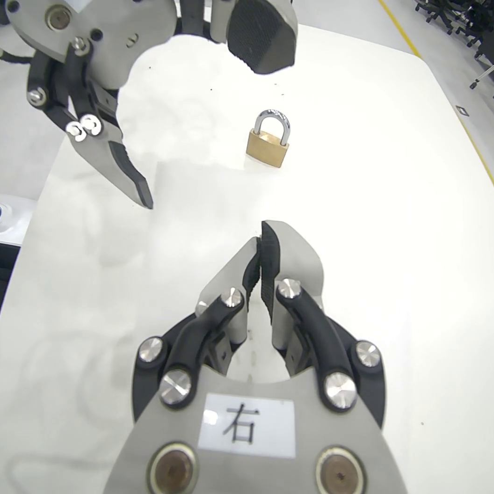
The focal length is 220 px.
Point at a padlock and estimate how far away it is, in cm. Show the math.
Position in the image: (264, 146)
Endpoints: (260, 161), (280, 112)
Apparent size = sqrt((280 - 260)^2 + (161 - 112)^2) = 53 px
Physical size ≈ 5.8 cm
Depth = focal length * physical size / apparent size = 220 * 5.8 / 53 = 24.1 cm
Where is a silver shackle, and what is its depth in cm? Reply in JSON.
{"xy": [266, 113], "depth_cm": 21.3}
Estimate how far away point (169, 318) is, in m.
0.180
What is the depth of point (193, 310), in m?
0.186
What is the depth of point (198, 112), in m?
0.280
